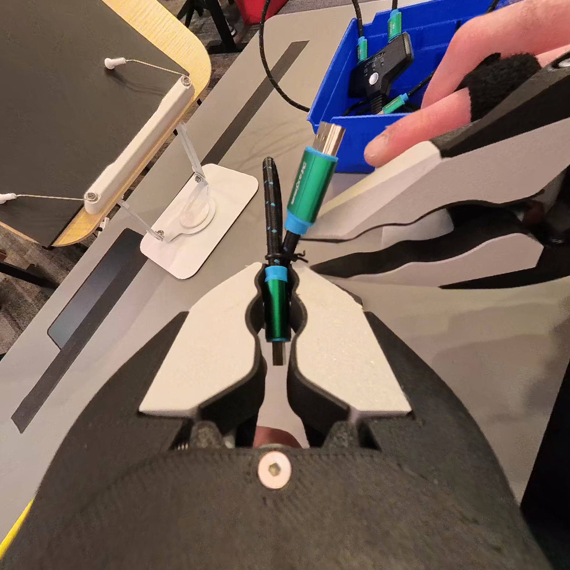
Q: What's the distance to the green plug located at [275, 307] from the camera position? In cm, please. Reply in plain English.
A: Relative to the camera, the green plug located at [275, 307] sits at a depth of 11.2 centimeters.
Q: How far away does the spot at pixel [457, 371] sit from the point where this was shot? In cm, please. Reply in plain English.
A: In camera coordinates, the spot at pixel [457, 371] has a depth of 27.7 centimeters.
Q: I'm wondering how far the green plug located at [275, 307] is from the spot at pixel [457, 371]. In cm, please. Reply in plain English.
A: The estimated distance from the green plug located at [275, 307] to the spot at pixel [457, 371] is 25.6 centimeters.
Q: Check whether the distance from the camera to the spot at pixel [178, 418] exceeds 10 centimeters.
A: No.
